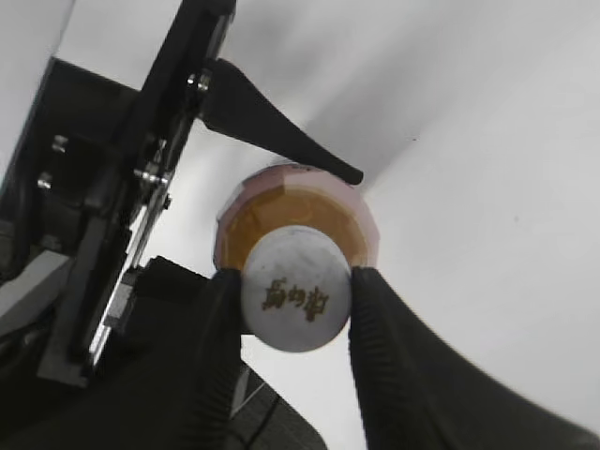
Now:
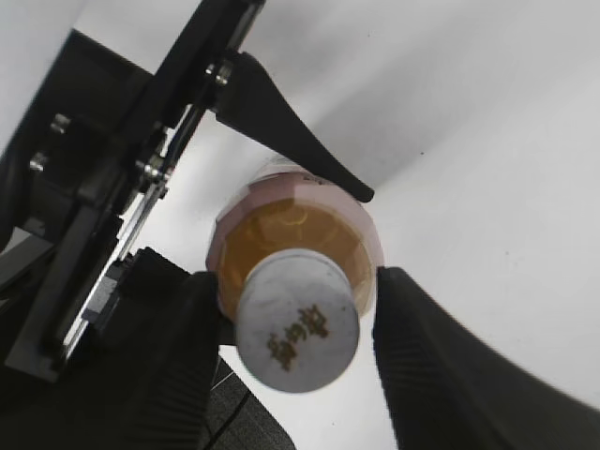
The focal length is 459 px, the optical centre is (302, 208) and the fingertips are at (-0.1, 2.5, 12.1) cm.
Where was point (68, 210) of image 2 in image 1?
[78, 222]
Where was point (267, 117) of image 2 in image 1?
[250, 116]
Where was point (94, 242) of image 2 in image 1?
[106, 250]
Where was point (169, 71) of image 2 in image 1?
[153, 85]
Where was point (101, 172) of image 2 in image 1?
[103, 181]
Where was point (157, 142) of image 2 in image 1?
[152, 153]
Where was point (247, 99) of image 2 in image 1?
[229, 102]
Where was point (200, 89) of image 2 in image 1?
[184, 98]
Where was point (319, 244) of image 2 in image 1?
[311, 221]
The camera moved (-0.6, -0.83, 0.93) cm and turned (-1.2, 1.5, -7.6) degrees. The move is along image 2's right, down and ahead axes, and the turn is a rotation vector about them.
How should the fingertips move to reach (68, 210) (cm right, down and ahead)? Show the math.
In image 1: (78, 222)
Lens distortion: small
Corrected for the turn = (78, 222) rotated by (1.2, -1.5, 7.6) degrees = (64, 182)
Parallax in y = 182 - 210 = -28 px
Pixels from centre = 182 - 208 = -26 px
Depth = (focal length * move down - pixels from centre * move ahead) / parallax = (459 * (-0.83) - (-26) * 0.93) / (-28) = (-380.97 - (-24.18)) / (-28) = -356.79 / (-28) = 12.7 cm
Right of the camera = (x - centre x) * depth / focal length = (68 - 302) * 12.7 / 459 = -6.5 cm
Down from the camera = (y - centre y) * depth / focal length = (210 - 208) * 12.7 / 459 = 0.1 cm
From the fingertips = (right, down, depth) - fingertips = (-6.5, 0.1, 12.7) - (-0.1, 2.5, 12.1) = (-6.4, -2.4, 0.6) cm
Between the fingers? no
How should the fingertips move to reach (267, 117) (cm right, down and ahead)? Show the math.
In image 1: (250, 116)
Lens distortion: small
Corrected for the turn = (250, 116) rotated by (1.2, -1.5, 7.6) degrees = (251, 99)
Parallax in y = 99 - 117 = -18 px
Pixels from centre = 99 - 208 = -109 px
Depth = (focal length * move down - pixels from centre * move ahead) / parallax = (459 * (-0.83) - (-109) * 0.93) / (-18) = (-380.97 - (-101.37)) / (-18) = -279.6 / (-18) = 15.5 cm
Right of the camera = (x - centre x) * depth / focal length = (267 - 302) * 15.5 / 459 = -1.2 cm
Down from the camera = (y - centre y) * depth / focal length = (117 - 208) * 15.5 / 459 = -3.1 cm
From the fingertips = (right, down, depth) - fingertips = (-1.2, -3.1, 15.5) - (-0.1, 2.5, 12.1) = (-1.1, -5.6, 3.4) cm
Between the fingers? no
